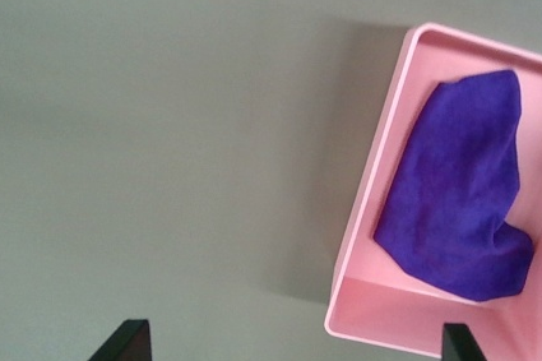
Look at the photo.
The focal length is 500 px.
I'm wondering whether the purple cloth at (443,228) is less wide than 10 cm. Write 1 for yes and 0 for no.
0

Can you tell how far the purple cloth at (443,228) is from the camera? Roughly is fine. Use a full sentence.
The depth of the purple cloth at (443,228) is 54 cm.

